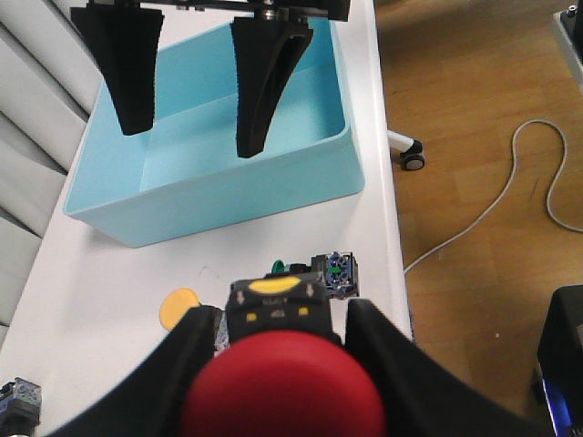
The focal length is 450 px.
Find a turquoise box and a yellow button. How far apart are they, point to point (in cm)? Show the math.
Turquoise box: at (304, 166), depth: about 40.7 cm
Yellow button: at (180, 299), depth: about 37.9 cm
Difference in the image plane: about 15.6 cm
Depth difference = 40.7 - 37.9 = 2.8 cm
Distance = sqrt(difference in the image plane^2 + depth difference^2) = sqrt(15.6^2 + 2.8^2) = 15.8 cm
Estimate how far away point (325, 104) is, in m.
0.541
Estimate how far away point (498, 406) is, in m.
0.062
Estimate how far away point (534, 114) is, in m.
1.233
